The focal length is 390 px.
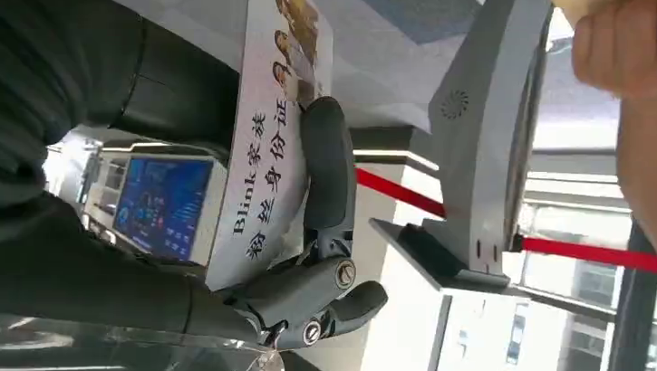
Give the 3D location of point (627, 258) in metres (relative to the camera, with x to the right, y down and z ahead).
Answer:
(0.920, 0.225, 1.218)

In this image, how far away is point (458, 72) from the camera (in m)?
1.28

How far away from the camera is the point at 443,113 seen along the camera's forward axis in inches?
50.47

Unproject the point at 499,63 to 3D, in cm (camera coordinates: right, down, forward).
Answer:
(51.7, -36.8, 119.9)

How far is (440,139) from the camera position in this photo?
126.3 centimetres

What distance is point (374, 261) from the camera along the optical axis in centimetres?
335.4

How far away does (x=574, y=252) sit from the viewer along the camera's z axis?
4.317 ft

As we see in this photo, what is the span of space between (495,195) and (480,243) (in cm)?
17.4

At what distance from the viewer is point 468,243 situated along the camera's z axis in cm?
109.7

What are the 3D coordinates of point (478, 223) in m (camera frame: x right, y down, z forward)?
(0.433, 0.111, 1.141)

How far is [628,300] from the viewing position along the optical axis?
109.29 inches

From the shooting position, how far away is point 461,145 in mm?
1199

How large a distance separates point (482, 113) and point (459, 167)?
6.78 inches

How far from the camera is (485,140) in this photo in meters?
1.18
